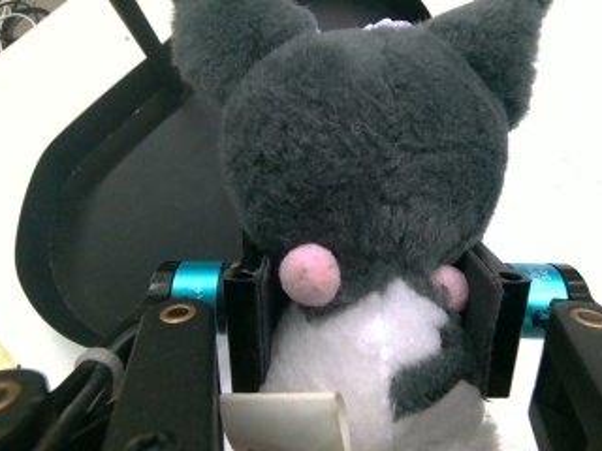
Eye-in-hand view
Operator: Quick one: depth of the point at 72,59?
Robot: 12.5 inches
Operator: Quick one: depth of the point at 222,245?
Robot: 10.0 inches
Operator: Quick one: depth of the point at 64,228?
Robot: 10.3 inches
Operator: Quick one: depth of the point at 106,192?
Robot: 10.5 inches
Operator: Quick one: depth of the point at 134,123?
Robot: 10.9 inches
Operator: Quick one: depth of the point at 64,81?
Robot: 12.3 inches
